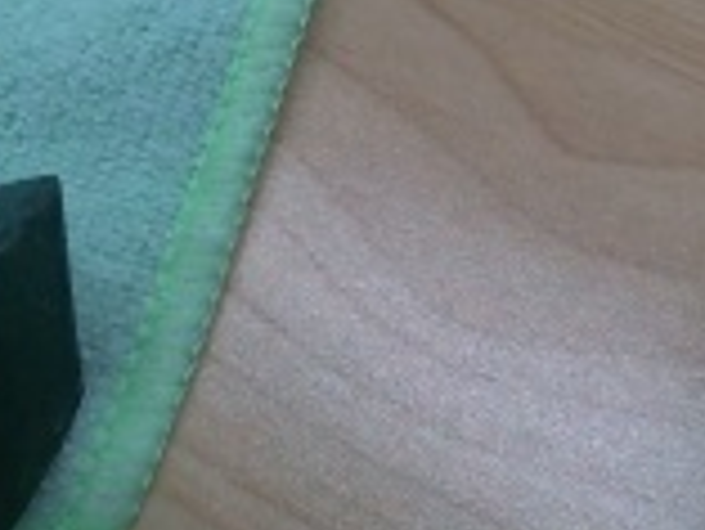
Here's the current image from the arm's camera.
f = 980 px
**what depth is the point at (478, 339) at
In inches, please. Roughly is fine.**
I'd estimate 4 in.

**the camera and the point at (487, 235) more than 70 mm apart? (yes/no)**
Yes.

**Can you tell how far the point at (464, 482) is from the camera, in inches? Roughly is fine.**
4 in, roughly.

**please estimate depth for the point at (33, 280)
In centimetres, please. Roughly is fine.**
Around 8 cm.

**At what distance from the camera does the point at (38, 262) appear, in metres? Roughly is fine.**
The point at (38, 262) sits about 0.08 m away.

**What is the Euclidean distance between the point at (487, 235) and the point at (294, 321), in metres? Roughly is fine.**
Somewhere around 0.02 m.

